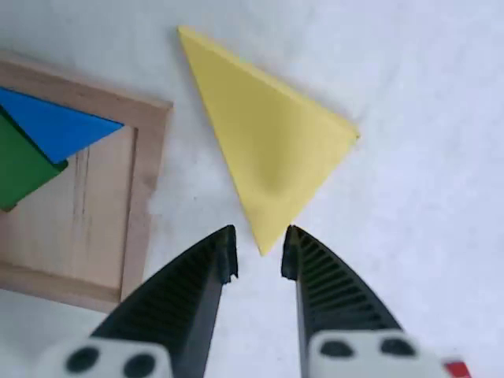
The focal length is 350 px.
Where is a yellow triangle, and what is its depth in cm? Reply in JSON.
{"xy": [272, 145], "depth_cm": 12.8}
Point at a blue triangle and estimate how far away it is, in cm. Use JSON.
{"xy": [55, 127], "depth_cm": 12.6}
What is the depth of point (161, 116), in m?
0.122
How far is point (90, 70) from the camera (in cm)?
12.2
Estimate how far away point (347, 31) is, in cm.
11.0
